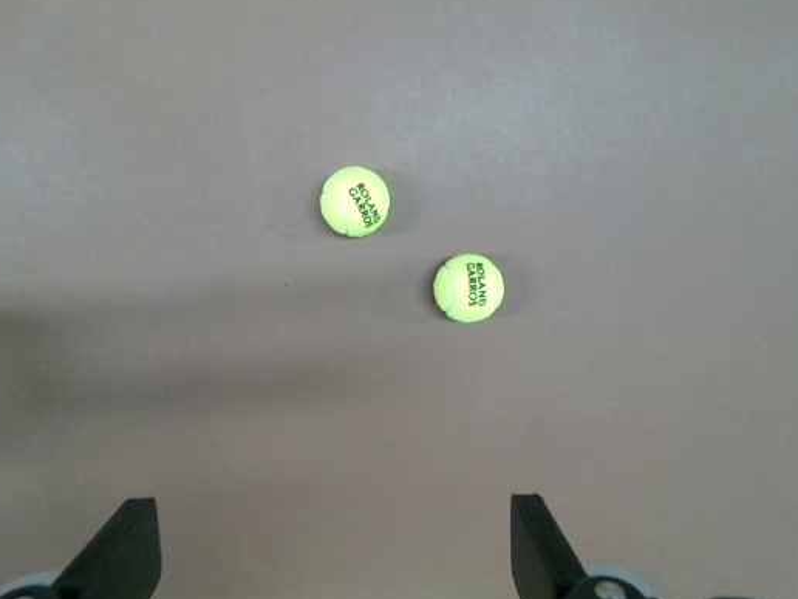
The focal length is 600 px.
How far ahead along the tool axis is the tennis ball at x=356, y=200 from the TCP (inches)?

That'd be 16.5 in.

